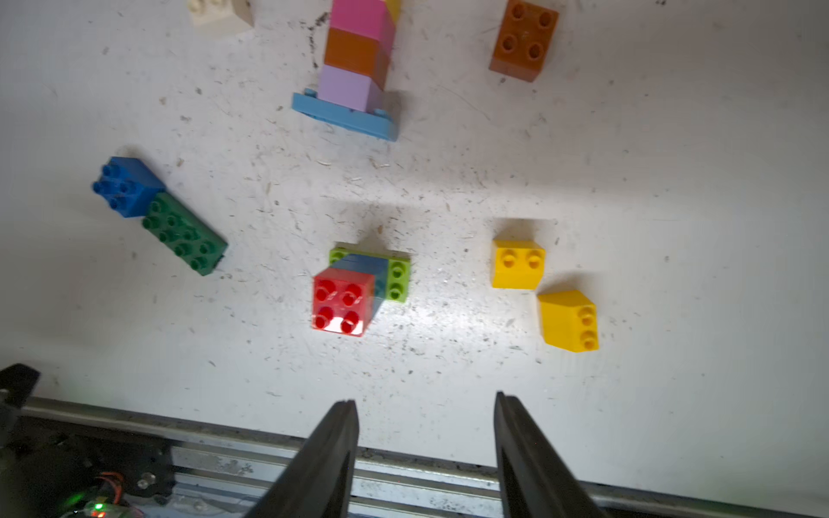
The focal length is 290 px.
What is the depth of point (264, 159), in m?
0.23
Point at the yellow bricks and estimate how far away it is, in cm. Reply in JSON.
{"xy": [518, 264], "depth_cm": 19.7}
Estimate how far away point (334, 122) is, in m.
0.19
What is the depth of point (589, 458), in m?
0.25
